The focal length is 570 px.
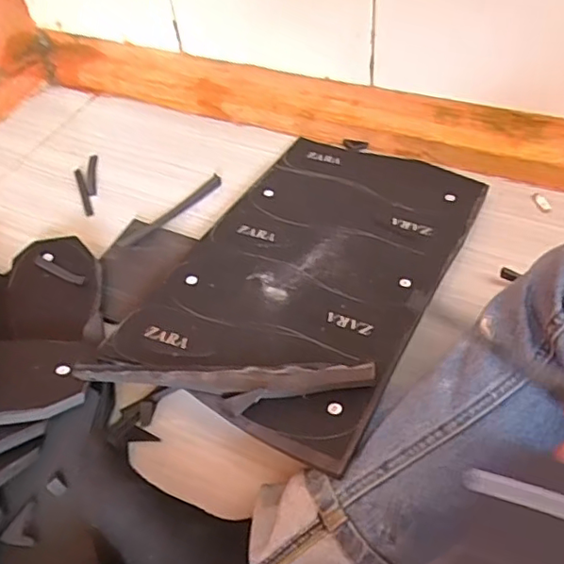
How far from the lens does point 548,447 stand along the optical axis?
1.289 ft

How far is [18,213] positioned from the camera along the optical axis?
29.20 inches

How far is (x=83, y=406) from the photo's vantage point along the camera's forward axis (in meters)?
0.510

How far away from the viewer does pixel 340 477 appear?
418 millimetres

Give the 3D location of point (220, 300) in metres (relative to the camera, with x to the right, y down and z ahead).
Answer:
(-0.062, 0.019, 0.575)

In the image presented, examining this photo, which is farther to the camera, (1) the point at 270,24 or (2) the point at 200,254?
(1) the point at 270,24

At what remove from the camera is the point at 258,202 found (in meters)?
0.693

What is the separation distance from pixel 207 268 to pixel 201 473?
212 mm

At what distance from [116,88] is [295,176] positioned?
1.219 feet

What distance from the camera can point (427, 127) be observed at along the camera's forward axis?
0.748 metres

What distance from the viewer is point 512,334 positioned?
418 mm

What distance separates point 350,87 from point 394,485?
21.96 inches

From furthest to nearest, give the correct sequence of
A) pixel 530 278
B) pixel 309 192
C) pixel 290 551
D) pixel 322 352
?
1. pixel 309 192
2. pixel 322 352
3. pixel 530 278
4. pixel 290 551

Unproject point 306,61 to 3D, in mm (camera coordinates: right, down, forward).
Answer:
(35, -320, 828)

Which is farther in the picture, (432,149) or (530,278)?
(432,149)

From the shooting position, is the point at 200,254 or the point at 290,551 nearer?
the point at 290,551

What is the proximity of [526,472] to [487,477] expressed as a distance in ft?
0.546

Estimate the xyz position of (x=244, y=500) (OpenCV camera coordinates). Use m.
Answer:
(-0.032, 0.189, 0.494)

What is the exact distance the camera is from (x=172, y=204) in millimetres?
740

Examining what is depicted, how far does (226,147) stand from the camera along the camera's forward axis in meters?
0.802

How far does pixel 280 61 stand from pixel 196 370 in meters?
0.533

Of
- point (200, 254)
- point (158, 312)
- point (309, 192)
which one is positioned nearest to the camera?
point (158, 312)

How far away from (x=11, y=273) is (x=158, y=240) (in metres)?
0.168
